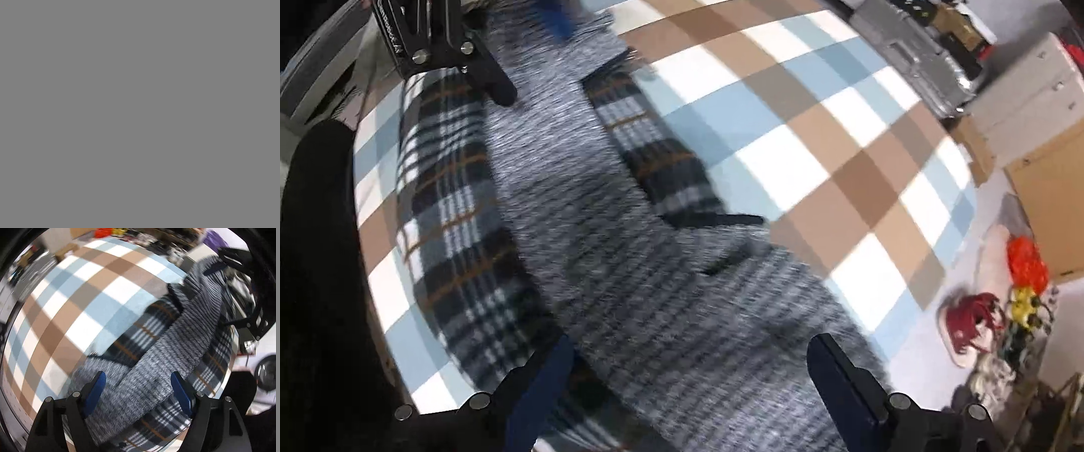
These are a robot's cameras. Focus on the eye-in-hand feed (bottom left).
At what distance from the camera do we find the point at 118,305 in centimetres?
18.1

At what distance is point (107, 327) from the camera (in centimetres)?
17.5

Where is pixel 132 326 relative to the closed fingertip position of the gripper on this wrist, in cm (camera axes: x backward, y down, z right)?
(-4.7, -6.7, -0.9)

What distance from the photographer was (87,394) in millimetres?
72

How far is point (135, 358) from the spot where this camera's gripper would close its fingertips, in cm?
4.0

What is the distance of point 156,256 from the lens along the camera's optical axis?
219 mm

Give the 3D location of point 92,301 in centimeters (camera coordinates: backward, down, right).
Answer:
(-17.7, -8.4, -8.6)

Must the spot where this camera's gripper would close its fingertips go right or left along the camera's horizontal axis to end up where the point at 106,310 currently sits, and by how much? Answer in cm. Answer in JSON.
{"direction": "left", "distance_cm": 5.6}

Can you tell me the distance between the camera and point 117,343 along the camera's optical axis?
0.561 ft

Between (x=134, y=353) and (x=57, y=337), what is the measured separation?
15.0 centimetres

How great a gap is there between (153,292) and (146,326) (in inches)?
3.14

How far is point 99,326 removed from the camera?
0.174m

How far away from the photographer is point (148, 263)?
0.208 meters

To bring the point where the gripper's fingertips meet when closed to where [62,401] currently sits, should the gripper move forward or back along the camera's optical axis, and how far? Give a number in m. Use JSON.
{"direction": "back", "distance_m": 0.069}

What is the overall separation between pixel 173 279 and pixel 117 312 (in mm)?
160

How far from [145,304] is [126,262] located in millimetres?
131

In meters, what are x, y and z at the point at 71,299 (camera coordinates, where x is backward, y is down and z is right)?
(-0.173, -0.095, -0.137)

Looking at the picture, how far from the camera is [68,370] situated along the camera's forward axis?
157 millimetres

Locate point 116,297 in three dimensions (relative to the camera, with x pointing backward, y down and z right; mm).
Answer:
(-183, -90, -42)

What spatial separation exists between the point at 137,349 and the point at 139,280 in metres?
0.148

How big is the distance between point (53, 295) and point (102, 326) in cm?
16.3

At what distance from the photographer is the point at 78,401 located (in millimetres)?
64
